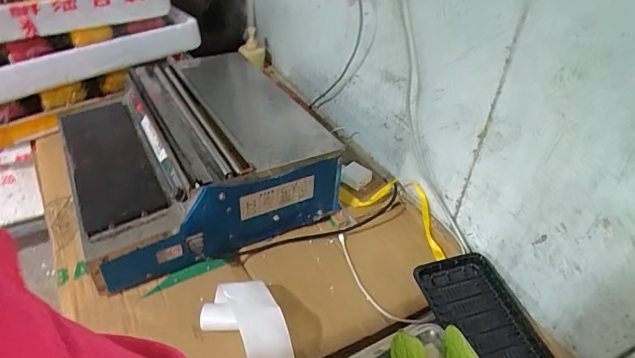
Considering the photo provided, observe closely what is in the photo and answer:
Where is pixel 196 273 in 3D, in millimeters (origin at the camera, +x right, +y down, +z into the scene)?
(-195, 153, 686)

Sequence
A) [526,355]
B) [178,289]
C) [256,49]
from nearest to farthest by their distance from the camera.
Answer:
[526,355], [178,289], [256,49]

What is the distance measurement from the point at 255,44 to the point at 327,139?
60.8cm

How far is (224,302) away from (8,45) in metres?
0.675

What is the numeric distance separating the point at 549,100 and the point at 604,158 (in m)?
0.103

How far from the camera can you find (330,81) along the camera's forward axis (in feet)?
3.368

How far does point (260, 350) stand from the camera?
0.567 m

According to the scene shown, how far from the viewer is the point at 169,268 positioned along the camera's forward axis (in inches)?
26.43

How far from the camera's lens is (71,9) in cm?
86.4

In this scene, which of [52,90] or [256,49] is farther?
[256,49]

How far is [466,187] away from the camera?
0.742m

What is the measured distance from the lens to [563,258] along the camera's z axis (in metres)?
0.610

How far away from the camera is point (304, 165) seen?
0.717m

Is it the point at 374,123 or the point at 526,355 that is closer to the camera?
the point at 526,355

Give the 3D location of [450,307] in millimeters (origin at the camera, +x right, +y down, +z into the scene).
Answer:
(209, 201, 665)

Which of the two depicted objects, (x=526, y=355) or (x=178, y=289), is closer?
(x=526, y=355)

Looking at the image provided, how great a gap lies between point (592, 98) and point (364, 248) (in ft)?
1.408

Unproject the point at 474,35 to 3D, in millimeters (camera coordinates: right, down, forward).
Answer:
(246, -225, 664)

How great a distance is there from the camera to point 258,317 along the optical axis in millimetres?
580

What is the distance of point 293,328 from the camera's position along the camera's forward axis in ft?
2.051

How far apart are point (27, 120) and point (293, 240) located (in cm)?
64.1

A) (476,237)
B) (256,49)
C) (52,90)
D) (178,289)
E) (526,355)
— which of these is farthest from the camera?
(256,49)

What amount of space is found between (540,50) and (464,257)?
1.144ft
